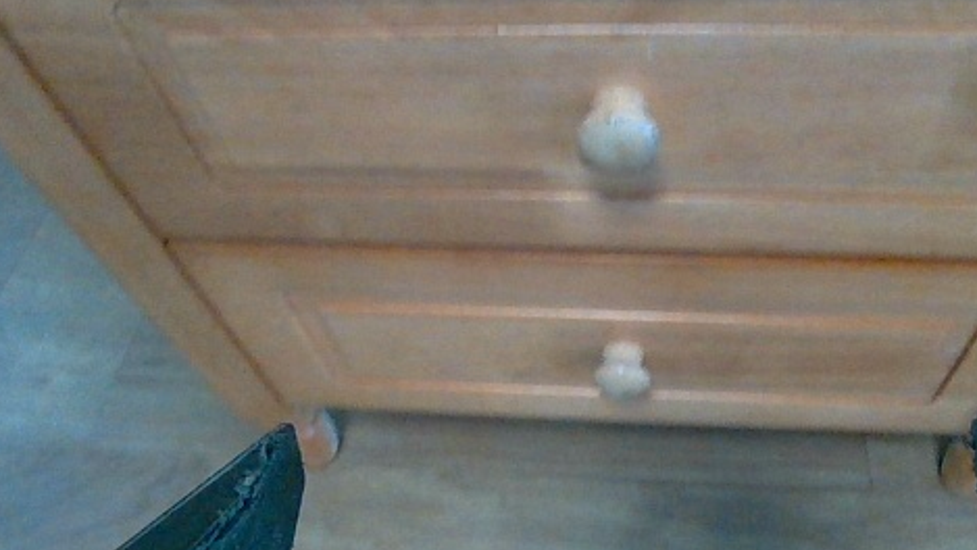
Q: What's the remaining forward stroke to the drawer at x=411, y=84?
A: Approximately 6.5 inches
